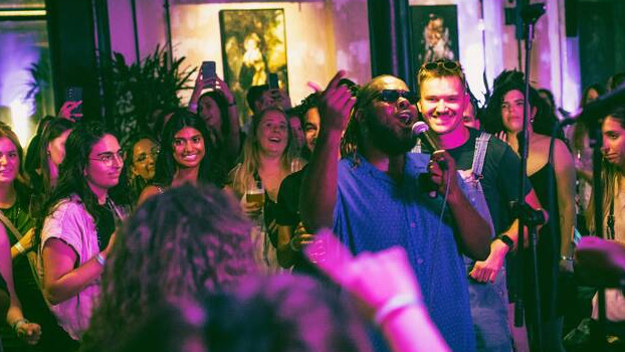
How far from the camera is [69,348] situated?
3.47m

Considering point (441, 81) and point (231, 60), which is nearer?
point (441, 81)

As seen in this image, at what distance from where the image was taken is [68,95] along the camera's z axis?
572cm

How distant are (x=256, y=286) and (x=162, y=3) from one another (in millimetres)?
8544

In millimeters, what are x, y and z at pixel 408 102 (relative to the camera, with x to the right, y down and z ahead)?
(310, -238, 2714)

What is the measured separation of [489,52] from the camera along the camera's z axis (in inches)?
421

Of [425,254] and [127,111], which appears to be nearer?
[425,254]

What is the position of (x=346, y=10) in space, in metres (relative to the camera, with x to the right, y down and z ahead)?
(0.39, -1.93, 9.82)

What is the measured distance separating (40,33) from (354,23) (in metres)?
3.49

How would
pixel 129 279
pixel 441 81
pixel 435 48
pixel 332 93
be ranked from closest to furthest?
pixel 129 279, pixel 332 93, pixel 441 81, pixel 435 48

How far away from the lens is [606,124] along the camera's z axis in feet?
13.4

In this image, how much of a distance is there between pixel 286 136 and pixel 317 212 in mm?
2190

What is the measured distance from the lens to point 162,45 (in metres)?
9.18

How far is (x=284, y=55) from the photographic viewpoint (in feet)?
31.7

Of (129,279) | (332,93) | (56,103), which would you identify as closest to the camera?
(129,279)

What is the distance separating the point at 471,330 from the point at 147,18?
718 centimetres

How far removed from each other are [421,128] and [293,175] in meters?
1.17

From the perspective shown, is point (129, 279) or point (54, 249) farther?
point (54, 249)

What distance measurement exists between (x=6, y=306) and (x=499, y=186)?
1906mm

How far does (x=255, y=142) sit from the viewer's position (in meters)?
4.66

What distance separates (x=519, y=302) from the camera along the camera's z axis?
3452 mm

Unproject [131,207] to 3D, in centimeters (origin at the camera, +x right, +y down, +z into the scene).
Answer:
(-82, 14, 383)

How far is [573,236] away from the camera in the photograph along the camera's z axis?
4107mm
